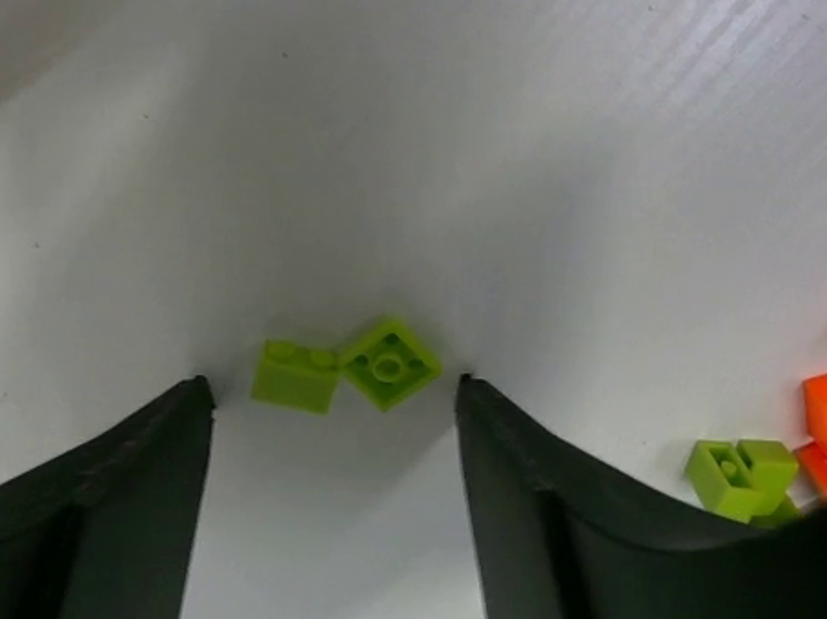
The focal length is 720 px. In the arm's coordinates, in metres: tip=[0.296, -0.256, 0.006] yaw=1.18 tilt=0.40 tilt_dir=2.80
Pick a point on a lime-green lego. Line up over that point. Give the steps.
Lime-green lego: at (387, 363)
Spot straight below the gripper: (331, 393)
Offset right in the picture ≈ 0.012 m
Offset up in the picture ≈ 0.008 m
Picture right, in the arm's axes = (cos(yaw), sin(yaw)) = (cos(1.18), sin(1.18)) = (0.381, 0.925)
Picture up, in the arm's axes = (-sin(yaw), cos(yaw)) = (-0.925, 0.381)
Move = offset right × picture right + offset up × picture up = 0.012 × (0.381, 0.925) + 0.008 × (-0.925, 0.381) = (-0.003, 0.014) m
Target = tip + move = (0.296, -0.256) + (-0.003, 0.014) = (0.293, -0.242) m
Distance to move = √((-0.003)² + 0.014²) = 0.014 m
Lined up already (within 0.02 m)? 0.014 < 0.02, so yes
